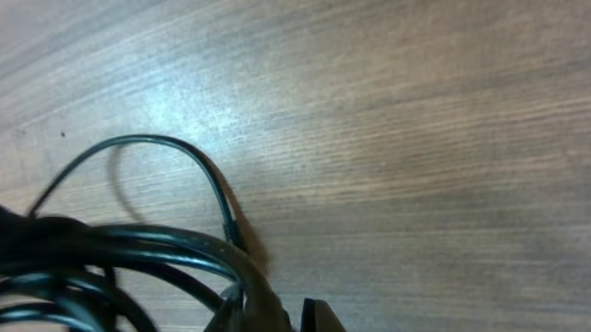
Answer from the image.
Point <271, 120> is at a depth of 250 millimeters.
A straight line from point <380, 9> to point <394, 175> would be 92 millimeters long.
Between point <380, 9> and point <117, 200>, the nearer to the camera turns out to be point <380, 9>.
